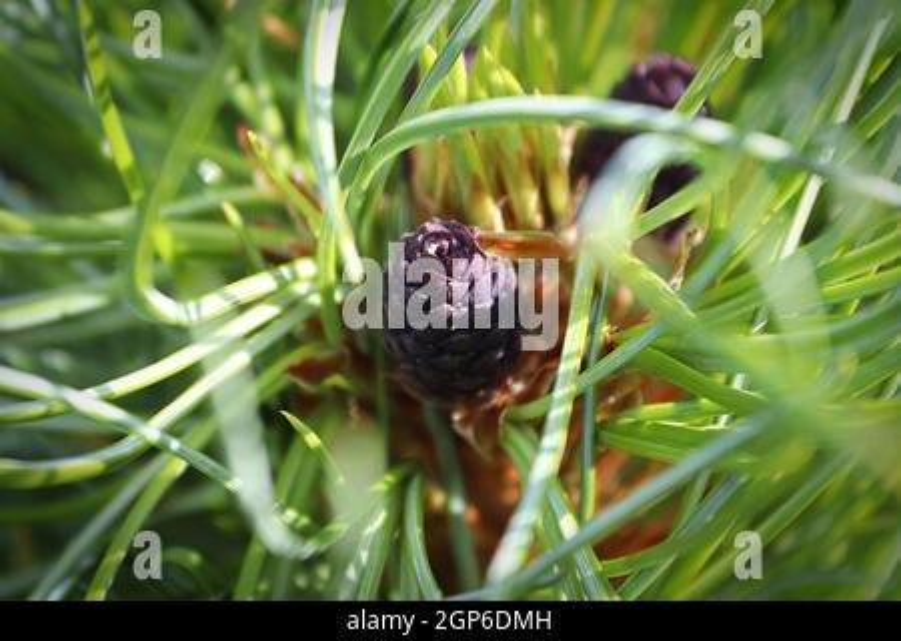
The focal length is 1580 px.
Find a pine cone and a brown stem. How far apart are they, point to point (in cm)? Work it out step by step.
Pine cone: at (653, 93), depth ≈ 16.1 cm
Brown stem: at (525, 245), depth ≈ 15.0 cm
Difference in the image plane ≈ 2.1 cm
Depth difference = 16.1 − 15.0 = 1.1 cm
Straight-line distance = √(difference in the image plane² + depth difference²) = √(2.1² + 1.1²) = 2.4 cm
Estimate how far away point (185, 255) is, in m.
0.174
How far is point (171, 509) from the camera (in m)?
0.178
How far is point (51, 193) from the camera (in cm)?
21.1
